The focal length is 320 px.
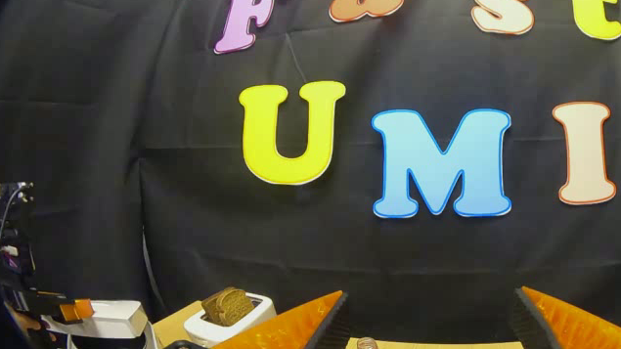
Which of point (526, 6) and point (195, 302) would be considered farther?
point (195, 302)

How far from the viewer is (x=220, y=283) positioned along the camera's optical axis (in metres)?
0.962

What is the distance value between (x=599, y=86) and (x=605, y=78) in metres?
0.040

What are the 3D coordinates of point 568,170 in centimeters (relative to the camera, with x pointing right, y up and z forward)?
(61.3, 0.6, 57.7)

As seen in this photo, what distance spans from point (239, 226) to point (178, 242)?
250mm

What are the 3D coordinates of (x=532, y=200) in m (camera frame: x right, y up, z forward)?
(0.519, -0.079, 0.615)

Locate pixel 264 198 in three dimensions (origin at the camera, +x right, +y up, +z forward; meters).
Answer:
(-0.137, -0.078, 0.914)

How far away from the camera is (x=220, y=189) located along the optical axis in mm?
968

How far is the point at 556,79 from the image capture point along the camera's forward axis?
0.606 m

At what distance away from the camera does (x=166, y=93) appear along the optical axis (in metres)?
0.990

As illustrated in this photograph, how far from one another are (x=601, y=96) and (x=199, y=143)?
1.209 metres

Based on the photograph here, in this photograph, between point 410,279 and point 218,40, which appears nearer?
point 410,279

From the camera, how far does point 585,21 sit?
569mm

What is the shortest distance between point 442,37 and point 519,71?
0.243 metres

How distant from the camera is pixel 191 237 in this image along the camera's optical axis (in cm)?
97.7

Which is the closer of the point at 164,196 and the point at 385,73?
the point at 385,73

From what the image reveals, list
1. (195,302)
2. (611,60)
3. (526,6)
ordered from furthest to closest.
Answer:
1. (195,302)
2. (526,6)
3. (611,60)

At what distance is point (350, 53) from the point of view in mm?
838

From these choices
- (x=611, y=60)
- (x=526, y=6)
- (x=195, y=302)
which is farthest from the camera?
(x=195, y=302)

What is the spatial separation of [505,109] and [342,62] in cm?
47.1

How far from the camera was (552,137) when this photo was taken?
1.979 feet

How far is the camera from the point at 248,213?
3.056 ft

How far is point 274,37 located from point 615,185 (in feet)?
3.685
